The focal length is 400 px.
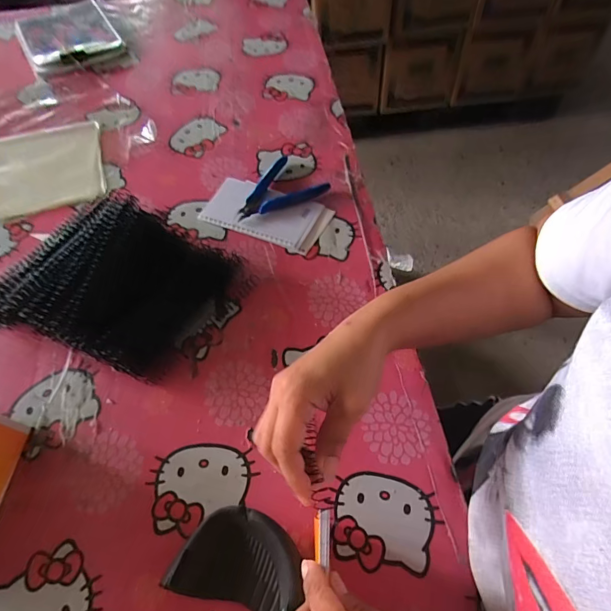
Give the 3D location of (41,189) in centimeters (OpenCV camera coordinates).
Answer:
(-34.7, -14.6, 55.6)

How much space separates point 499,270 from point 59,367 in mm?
422

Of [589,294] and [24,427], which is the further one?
[24,427]

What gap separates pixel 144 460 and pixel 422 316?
26.6cm

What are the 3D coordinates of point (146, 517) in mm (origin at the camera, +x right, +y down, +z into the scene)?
(-131, 177, 307)

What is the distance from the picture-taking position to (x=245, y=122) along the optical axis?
0.625 meters

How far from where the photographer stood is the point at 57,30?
79.2cm

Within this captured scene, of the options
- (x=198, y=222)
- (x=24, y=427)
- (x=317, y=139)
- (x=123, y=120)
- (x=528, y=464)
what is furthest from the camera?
(x=123, y=120)

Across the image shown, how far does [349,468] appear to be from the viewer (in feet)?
1.069

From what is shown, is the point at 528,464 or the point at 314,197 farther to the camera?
the point at 314,197

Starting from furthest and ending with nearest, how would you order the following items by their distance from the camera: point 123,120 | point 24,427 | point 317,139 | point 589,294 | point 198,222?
point 123,120, point 317,139, point 198,222, point 24,427, point 589,294

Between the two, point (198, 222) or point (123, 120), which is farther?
point (123, 120)

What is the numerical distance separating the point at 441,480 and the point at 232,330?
246mm

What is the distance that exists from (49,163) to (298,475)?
0.575 metres

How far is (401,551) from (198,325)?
0.284 meters

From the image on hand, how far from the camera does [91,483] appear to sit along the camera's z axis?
325 millimetres

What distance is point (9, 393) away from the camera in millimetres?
381

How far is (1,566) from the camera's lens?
0.947 feet

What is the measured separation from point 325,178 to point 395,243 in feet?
3.834

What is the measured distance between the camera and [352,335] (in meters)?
0.264

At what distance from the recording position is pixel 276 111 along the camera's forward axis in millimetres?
637

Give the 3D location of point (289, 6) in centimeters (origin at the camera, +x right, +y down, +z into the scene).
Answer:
(-2.9, -55.1, 83.5)

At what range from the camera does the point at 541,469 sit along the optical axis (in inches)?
8.17
